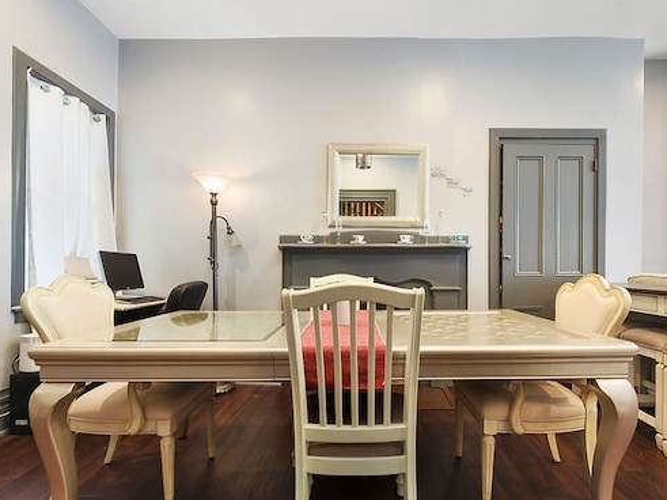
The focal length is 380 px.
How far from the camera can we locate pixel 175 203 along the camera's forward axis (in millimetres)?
3628

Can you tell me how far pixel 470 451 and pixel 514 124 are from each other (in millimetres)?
2833

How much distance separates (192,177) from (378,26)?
2.14m

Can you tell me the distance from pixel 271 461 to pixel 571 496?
142 centimetres

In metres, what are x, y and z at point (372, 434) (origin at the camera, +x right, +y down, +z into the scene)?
(0.13, 0.58, 1.21)

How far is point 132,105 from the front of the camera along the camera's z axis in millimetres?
3641

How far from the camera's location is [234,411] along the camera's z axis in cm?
272

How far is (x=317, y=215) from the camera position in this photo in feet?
11.7

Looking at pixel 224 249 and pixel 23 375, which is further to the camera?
pixel 224 249

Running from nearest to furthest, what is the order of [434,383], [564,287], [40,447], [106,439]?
[40,447], [564,287], [106,439], [434,383]

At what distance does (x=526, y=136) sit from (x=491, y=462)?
2959 millimetres

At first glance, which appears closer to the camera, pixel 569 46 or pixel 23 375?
pixel 23 375

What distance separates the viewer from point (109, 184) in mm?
3441

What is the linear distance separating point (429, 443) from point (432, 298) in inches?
57.0

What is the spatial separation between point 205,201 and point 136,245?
75 centimetres

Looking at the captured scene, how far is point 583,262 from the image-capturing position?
3.43 m

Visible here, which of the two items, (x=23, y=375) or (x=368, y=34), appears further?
(x=368, y=34)

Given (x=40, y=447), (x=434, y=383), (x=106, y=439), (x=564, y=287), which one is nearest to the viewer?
(x=40, y=447)

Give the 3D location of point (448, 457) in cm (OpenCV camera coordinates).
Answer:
(61, 109, 200)

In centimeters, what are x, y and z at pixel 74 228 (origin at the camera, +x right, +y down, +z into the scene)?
(-198, -16, 305)

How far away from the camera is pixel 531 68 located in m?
3.46

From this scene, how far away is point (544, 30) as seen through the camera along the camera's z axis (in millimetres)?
3312

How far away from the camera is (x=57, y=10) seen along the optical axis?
2908 mm
